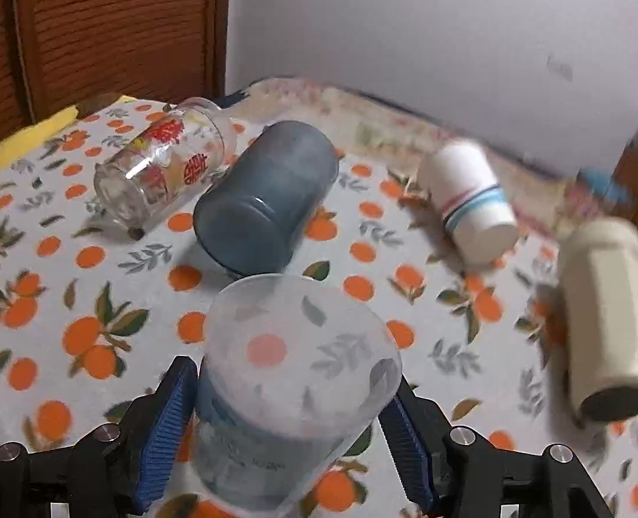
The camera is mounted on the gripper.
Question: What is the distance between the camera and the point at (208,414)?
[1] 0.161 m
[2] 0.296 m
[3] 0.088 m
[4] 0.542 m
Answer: 3

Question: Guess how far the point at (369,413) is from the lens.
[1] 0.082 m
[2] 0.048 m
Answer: 1

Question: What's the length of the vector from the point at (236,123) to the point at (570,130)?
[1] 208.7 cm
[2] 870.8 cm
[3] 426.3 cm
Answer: 1

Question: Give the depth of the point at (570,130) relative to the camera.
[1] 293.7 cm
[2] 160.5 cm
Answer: 2

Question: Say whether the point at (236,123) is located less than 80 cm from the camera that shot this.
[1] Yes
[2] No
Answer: 1

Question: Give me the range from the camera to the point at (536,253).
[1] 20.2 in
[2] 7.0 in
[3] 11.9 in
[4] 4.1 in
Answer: 3

